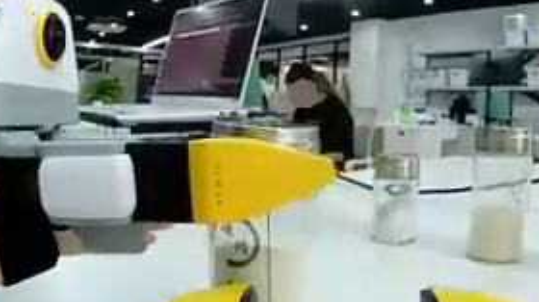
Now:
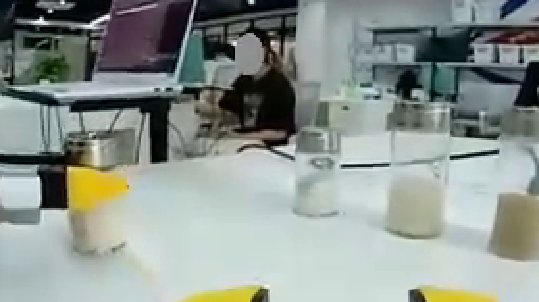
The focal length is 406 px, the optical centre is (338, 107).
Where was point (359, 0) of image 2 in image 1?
[411, 25]
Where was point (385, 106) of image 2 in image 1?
[441, 131]
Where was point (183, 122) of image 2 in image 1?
hidden
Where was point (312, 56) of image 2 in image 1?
[366, 82]
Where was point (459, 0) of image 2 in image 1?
[511, 23]
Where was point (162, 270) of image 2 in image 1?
hidden
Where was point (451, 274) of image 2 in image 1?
[536, 299]
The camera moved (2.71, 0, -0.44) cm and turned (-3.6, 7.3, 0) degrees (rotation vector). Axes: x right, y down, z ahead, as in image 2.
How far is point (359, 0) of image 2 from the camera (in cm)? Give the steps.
In image 1: (411, 25)
Lens distortion: small
Corrected for the turn = (411, 25) rotated by (3.6, -7.3, 0) degrees = (359, -1)
Parallax in y = -1 - 0 = -1 px, too small to triangulate
Estimated depth ≈ 588.0 cm
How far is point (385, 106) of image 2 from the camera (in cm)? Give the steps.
In image 1: (441, 131)
Lens distortion: small
Corrected for the turn = (441, 131) rotated by (3.6, -7.3, 0) degrees = (387, 105)
Parallax in x = 387 - 385 = 2 px, too small to triangulate
Estimated depth ≈ 389.7 cm
